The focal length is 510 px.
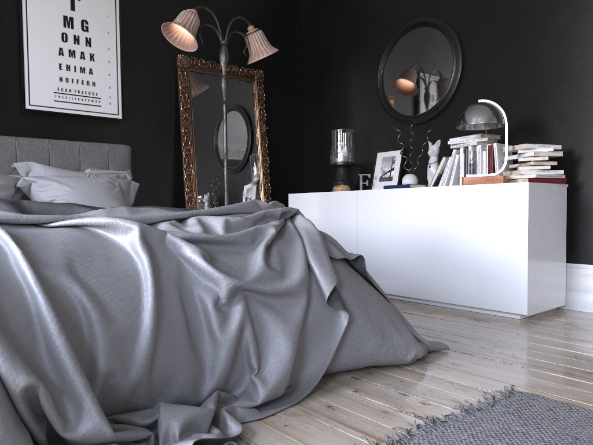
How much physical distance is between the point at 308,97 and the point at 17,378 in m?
4.89

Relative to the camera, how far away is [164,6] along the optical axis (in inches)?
186

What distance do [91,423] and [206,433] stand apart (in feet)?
1.13

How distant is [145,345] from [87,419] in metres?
0.31

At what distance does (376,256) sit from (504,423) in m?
2.53

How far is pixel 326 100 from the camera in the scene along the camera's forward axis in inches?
218

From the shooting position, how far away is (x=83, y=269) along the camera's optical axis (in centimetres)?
171

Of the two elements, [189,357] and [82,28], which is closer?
[189,357]

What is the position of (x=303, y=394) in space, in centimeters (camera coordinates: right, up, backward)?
(3, -62, -197)

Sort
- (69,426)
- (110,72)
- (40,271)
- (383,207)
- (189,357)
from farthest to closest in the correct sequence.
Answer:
(110,72)
(383,207)
(189,357)
(40,271)
(69,426)

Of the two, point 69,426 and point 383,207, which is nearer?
point 69,426

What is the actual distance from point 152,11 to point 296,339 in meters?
3.83

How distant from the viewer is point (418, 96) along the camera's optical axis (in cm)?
457

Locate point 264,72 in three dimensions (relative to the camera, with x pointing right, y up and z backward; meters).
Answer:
(-0.34, 1.71, -5.48)

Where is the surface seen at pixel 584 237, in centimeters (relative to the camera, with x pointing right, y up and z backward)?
(200, -3, -358)

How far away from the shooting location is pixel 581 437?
160cm

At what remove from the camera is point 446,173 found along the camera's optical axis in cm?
401

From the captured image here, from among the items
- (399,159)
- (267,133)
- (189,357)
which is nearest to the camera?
(189,357)

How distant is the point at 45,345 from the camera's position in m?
1.48

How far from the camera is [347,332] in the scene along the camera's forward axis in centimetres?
222

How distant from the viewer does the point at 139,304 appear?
173 cm

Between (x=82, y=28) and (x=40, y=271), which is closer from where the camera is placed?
(x=40, y=271)

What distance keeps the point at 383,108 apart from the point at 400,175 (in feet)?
2.28
